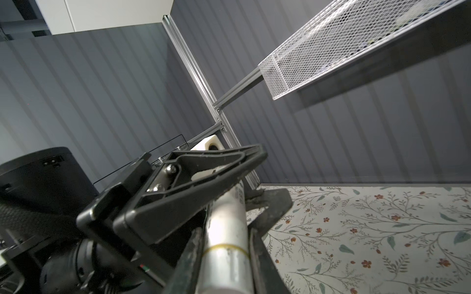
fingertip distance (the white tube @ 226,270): 0.029m
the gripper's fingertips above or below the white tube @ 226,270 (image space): above
